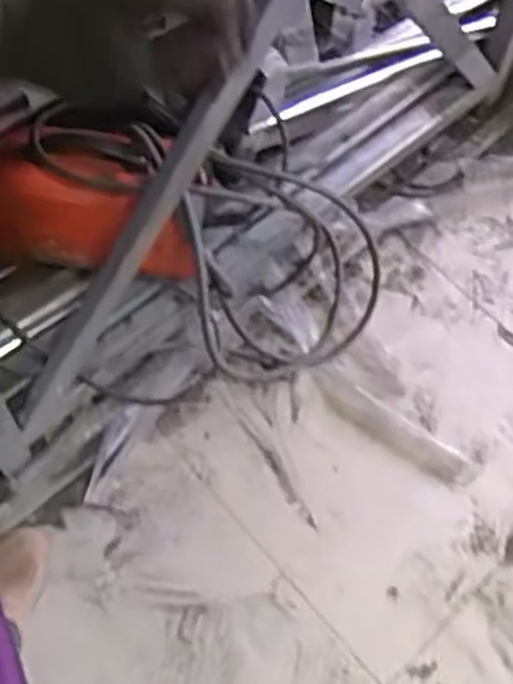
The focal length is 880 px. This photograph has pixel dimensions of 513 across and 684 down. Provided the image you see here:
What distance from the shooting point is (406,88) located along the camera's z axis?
1.62m

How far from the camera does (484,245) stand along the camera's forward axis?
67.33 inches

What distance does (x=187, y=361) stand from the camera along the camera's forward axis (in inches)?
57.88

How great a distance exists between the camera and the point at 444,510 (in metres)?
1.47

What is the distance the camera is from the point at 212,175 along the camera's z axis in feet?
4.58

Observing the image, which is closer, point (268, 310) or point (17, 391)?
point (17, 391)

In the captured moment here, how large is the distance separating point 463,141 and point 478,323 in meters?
0.43

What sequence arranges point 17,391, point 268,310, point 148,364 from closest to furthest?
point 17,391
point 148,364
point 268,310

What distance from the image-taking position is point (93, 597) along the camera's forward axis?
4.574ft

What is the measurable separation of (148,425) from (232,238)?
343mm

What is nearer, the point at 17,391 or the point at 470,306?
the point at 17,391

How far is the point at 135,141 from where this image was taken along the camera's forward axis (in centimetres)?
125.6

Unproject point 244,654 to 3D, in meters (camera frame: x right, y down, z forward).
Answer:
(-0.018, 0.458, 1.380)

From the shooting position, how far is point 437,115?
165.9cm

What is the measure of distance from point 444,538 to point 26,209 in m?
0.83

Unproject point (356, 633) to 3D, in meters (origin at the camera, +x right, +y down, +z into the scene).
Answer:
(0.152, 0.437, 1.408)

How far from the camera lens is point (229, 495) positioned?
1483 millimetres

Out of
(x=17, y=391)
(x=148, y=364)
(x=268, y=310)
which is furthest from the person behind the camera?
(x=268, y=310)

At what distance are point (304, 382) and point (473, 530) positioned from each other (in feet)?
1.20

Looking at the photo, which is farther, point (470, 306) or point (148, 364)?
point (470, 306)

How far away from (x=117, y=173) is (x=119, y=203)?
0.06 meters

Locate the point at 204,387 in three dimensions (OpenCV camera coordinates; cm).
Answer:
(-8.9, 7.5, 154.8)

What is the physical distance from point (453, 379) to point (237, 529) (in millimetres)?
457
